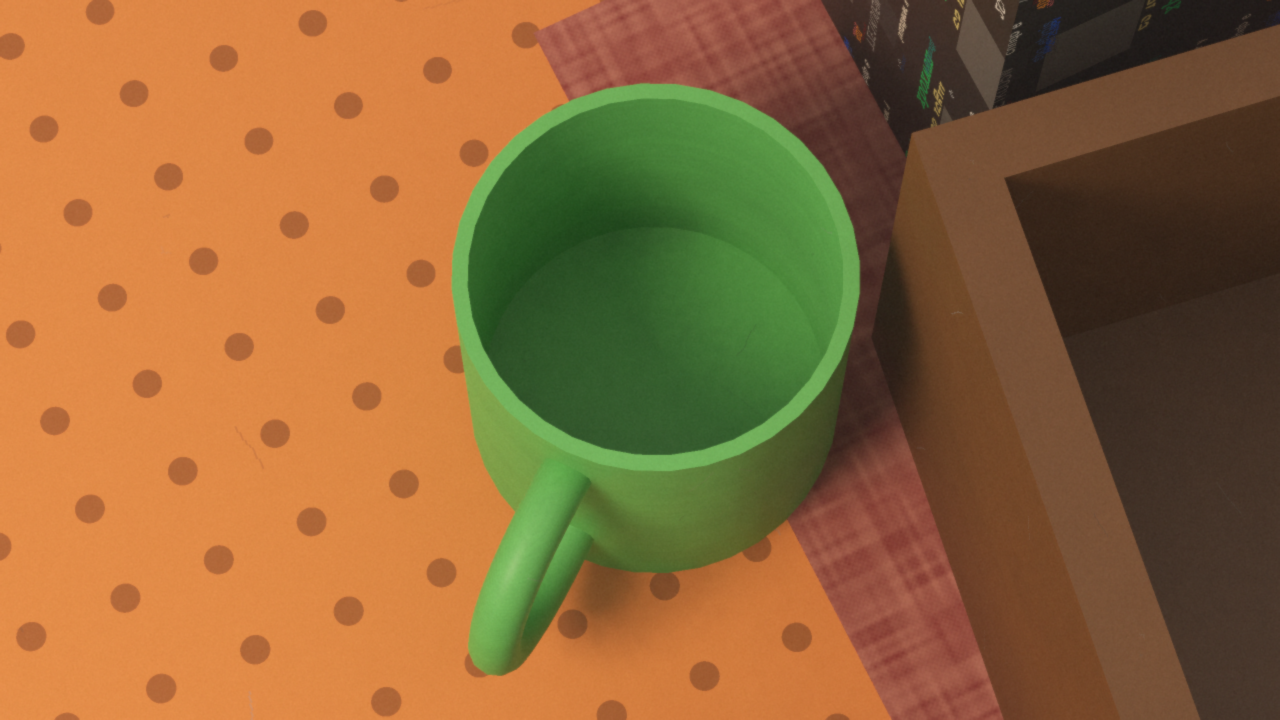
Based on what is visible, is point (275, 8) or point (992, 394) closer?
point (992, 394)

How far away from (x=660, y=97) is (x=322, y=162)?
10.6cm

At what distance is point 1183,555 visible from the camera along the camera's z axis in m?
0.752

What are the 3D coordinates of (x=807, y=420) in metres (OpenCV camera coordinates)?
(0.031, 0.011, 0.694)

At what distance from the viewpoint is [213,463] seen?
2.496 ft

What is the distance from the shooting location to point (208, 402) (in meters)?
0.765

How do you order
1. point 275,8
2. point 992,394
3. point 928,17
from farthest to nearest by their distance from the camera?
point 275,8
point 928,17
point 992,394

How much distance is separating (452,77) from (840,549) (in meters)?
0.130

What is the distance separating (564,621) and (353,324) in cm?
7.7

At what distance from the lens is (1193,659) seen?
74.5 cm

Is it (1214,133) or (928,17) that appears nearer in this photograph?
(1214,133)

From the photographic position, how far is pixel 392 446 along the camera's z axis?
30.00 inches

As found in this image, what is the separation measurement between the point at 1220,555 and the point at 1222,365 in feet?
0.131

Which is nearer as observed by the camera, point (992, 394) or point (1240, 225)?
point (992, 394)

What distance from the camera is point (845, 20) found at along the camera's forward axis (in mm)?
776

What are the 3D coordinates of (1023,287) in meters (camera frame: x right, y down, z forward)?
(0.066, -0.013, 0.645)

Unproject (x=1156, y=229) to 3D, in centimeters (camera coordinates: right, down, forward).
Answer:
(9.8, -2.5, 71.1)

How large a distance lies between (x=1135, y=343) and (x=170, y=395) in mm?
198

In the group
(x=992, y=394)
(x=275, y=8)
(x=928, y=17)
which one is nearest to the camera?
(x=992, y=394)

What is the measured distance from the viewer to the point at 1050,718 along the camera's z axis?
690 mm

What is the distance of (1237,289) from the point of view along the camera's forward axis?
30.25 inches

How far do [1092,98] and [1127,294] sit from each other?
0.100m

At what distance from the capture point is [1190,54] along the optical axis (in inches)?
25.90
